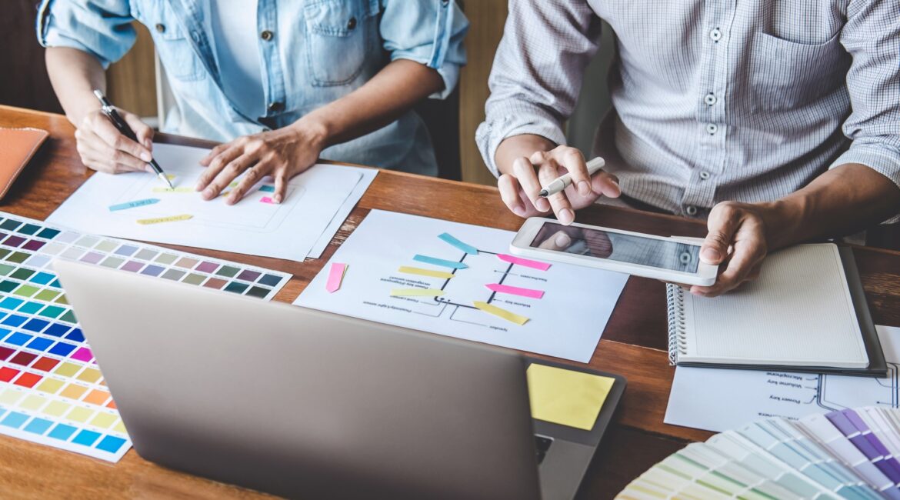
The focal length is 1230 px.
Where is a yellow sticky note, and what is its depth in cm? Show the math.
Location: (566, 395)
Edge pixels: (528, 388), (602, 403)
Apparent span = √((602 - 528)² + (403 - 388)²) = 76 px
Actual span ≈ 6.4 cm
Depth = focal length · actual span / apparent span = 1230 · 6.4 / 76 = 103.6 cm
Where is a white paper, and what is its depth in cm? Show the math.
Location: (454, 310)
Edge pixels: (329, 261), (610, 313)
Apparent span = √((610 - 329)² + (313 - 261)²) = 286 px
Actual span ≈ 27.7 cm
Depth = focal length · actual span / apparent span = 1230 · 27.7 / 286 = 119.1 cm
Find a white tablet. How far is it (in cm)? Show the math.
Location: (614, 251)
Edge pixels: (517, 235), (716, 269)
Apparent span = √((716 - 517)² + (269 - 235)²) = 202 px
Actual span ≈ 19.2 cm
Depth = focal length · actual span / apparent span = 1230 · 19.2 / 202 = 116.9 cm
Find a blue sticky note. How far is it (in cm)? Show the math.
Location: (439, 261)
Edge pixels: (413, 257), (468, 266)
Apparent span = √((468 - 413)² + (266 - 257)²) = 56 px
Actual span ≈ 5.6 cm
Depth = focal length · actual span / apparent span = 1230 · 5.6 / 56 = 123.0 cm
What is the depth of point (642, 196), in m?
1.540
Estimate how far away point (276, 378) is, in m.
0.895
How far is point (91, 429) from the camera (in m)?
1.032
